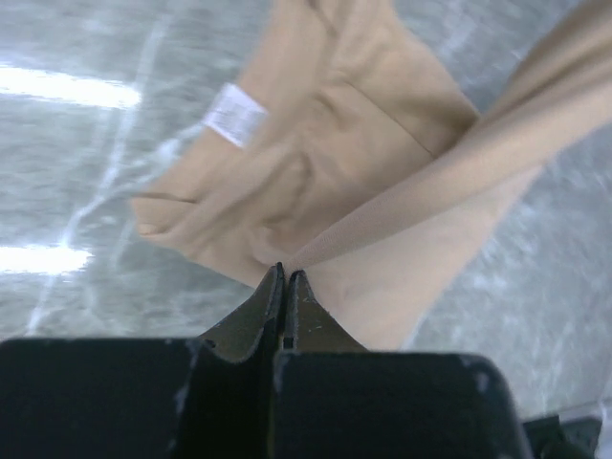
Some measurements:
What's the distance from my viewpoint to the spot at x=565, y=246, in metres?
0.404 metres.
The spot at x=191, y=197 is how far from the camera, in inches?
9.7 inches.
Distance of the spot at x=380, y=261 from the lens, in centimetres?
29.7 centimetres.
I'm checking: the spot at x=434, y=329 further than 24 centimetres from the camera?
Yes.
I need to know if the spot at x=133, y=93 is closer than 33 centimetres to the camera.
Yes.
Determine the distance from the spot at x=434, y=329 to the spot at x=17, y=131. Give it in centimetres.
35.2 centimetres.
